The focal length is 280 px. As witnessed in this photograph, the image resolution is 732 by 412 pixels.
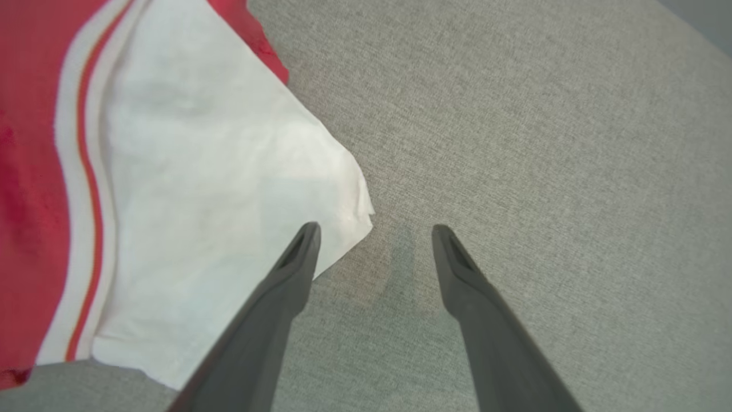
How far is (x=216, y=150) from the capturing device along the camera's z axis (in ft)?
0.418

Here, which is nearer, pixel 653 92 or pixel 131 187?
pixel 131 187

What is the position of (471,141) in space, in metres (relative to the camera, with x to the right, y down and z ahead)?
(0.056, -0.033, 0.148)

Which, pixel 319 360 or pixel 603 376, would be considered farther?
pixel 603 376

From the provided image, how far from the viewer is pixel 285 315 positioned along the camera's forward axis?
0.077m

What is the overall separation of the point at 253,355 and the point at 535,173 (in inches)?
6.20

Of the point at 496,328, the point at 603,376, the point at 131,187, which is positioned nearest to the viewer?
the point at 496,328

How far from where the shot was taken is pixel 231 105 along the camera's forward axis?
0.126 meters

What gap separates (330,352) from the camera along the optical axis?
0.454ft

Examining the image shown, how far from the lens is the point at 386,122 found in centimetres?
14.2

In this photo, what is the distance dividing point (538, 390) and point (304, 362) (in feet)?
0.370

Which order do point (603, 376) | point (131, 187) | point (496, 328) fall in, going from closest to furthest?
point (496, 328), point (131, 187), point (603, 376)

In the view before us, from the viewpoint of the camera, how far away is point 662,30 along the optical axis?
179mm

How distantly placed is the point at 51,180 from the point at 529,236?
8.98 inches

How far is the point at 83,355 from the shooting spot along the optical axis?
0.127 m

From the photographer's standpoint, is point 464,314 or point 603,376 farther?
point 603,376

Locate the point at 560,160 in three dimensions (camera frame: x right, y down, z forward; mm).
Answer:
(110, -24, 156)

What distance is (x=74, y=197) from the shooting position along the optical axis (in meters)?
0.118

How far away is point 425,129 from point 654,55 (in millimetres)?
172

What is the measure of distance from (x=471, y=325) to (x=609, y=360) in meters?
0.162

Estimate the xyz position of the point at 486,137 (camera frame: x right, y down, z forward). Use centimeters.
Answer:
(6.5, -3.5, 14.9)

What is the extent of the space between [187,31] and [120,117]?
4.8 centimetres

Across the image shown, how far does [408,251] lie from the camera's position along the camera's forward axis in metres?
0.142
